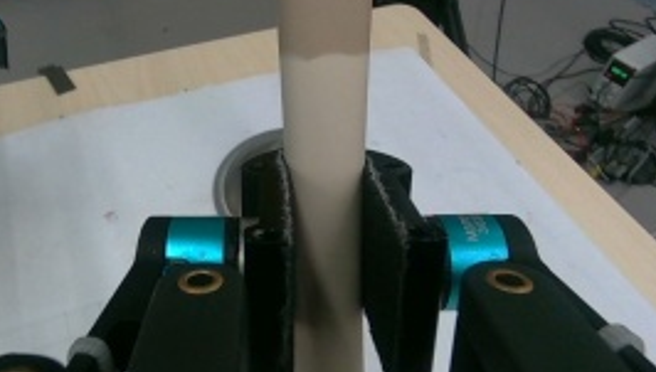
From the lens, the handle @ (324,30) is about 78 millimetres away.
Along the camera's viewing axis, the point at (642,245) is 487 millimetres out.
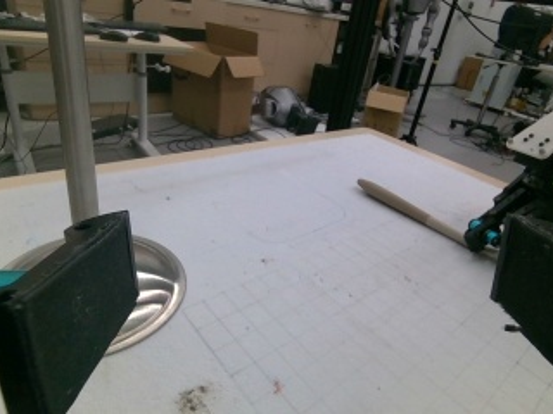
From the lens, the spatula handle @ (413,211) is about 499 millimetres away.
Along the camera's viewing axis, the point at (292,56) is 3298 millimetres out.
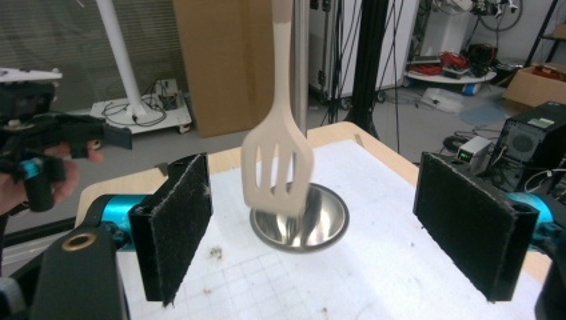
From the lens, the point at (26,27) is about 1916 millimetres away.
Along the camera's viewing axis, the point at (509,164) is 1392 millimetres out.
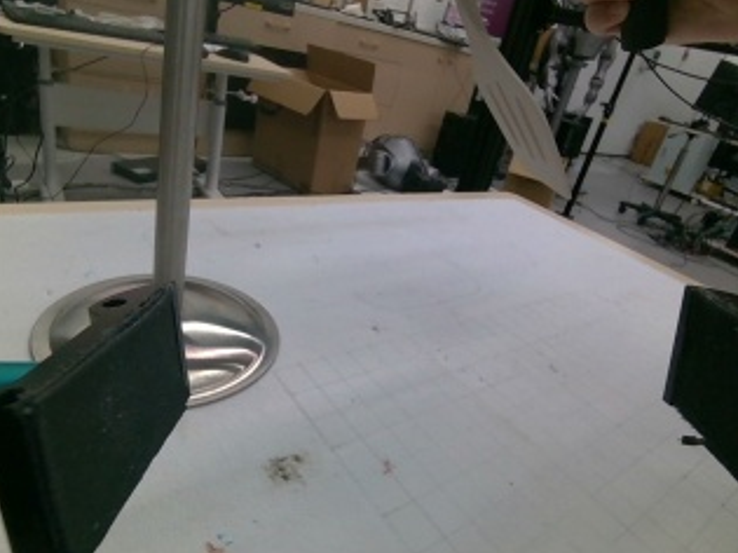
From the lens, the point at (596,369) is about 425 millimetres away.
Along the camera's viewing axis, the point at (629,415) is 375 millimetres out.
